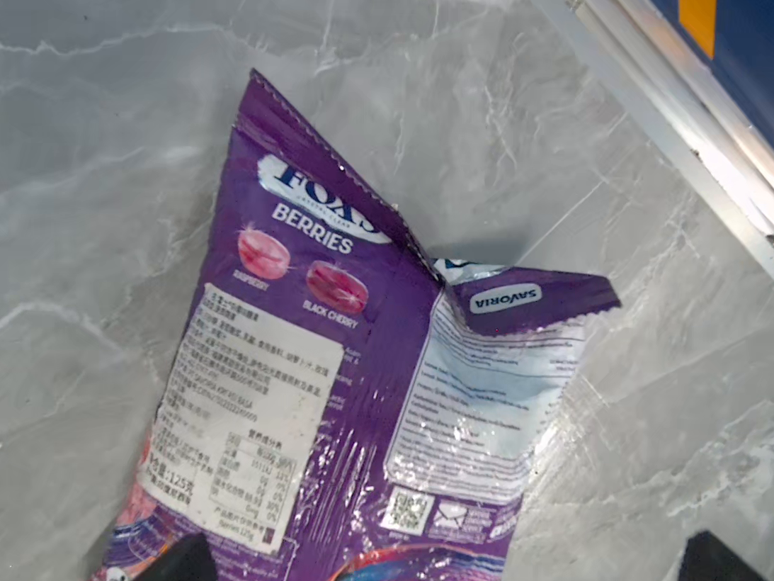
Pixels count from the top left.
tool tip to the purple packet seen at (370, 377), distance please
[inches]
Answer:
From the end effector fingertips to the purple packet seen at (370, 377) it is 1.9 inches.
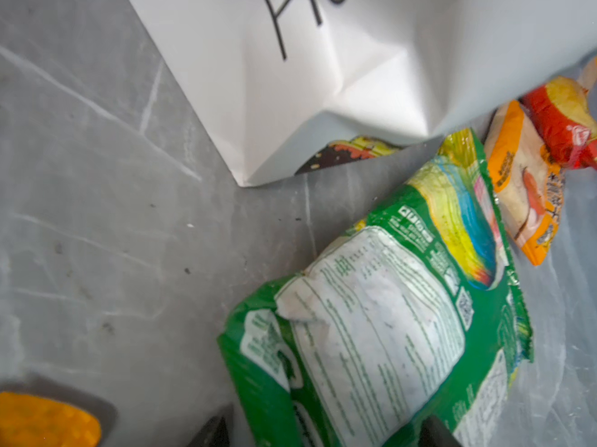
tool tip to the green-white bag seen at (389, 338), distance please
[inches]
Answer:
From the end effector fingertips to the green-white bag seen at (389, 338) it is 1.4 inches.
